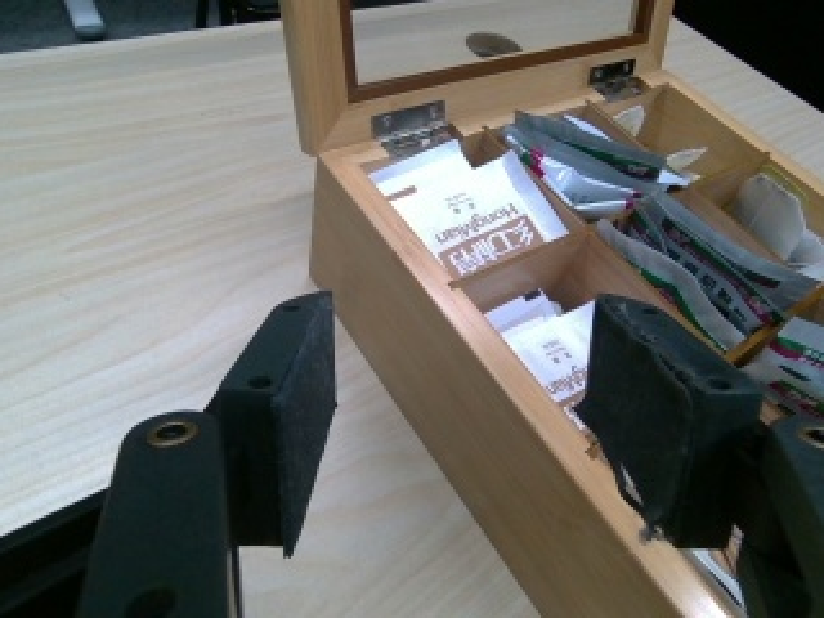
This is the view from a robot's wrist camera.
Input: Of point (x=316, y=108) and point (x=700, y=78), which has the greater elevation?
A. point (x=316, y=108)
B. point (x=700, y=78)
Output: A
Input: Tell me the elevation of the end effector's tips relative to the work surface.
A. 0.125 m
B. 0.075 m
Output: A
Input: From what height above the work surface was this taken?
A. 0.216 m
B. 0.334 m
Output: A
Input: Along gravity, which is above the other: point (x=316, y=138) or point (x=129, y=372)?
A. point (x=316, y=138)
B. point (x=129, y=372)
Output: A
